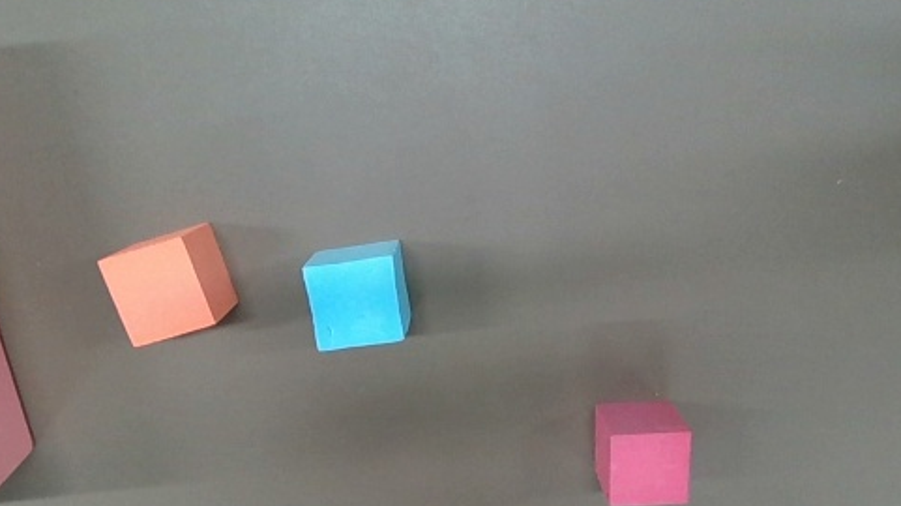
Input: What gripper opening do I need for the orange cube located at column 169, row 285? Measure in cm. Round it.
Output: 8 cm.
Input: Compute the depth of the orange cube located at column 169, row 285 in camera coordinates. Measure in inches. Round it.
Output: 19 in.
